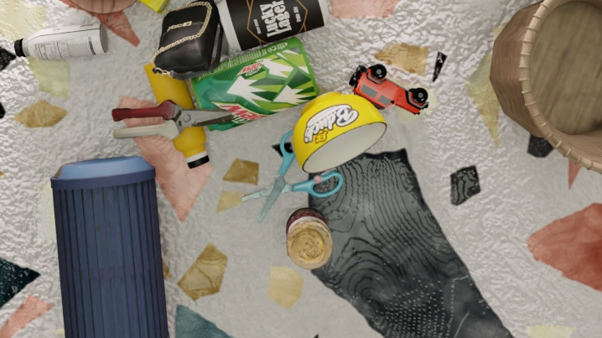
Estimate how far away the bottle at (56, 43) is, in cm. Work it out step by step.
Endpoints: (15, 48), (108, 37)
True span ≈ 12.0 cm
Span in the image = √((108 − 15)² + (48 − 37)²) = 94 px
Focal length ≈ 770 px
Distance = focal length × true span ÷ span in the image = 770 × 12.0 ÷ 94 = 98.3 cm
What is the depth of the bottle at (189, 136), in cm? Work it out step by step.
Endpoints: (152, 63), (193, 167)
True span ≈ 14.4 cm
Span in the image = √((193 − 152)² + (167 − 63)²) = 112 px
Distance = focal length × true span ÷ span in the image = 770 × 14.4 ÷ 112 = 99.0 cm
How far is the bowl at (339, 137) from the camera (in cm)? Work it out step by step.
Endpoints: (296, 160), (378, 109)
True span ≈ 11.9 cm
Span in the image = √((378 − 296)² + (160 − 109)²) = 97 px
Distance = focal length × true span ÷ span in the image = 770 × 11.9 ÷ 97 = 94.5 cm
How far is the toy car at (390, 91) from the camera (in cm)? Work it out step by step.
Endpoints: (356, 67), (426, 107)
True span ≈ 10.2 cm
Span in the image = √((426 − 356)² + (107 − 67)²) = 81 px
Distance = focal length × true span ÷ span in the image = 770 × 10.2 ÷ 81 = 97.0 cm
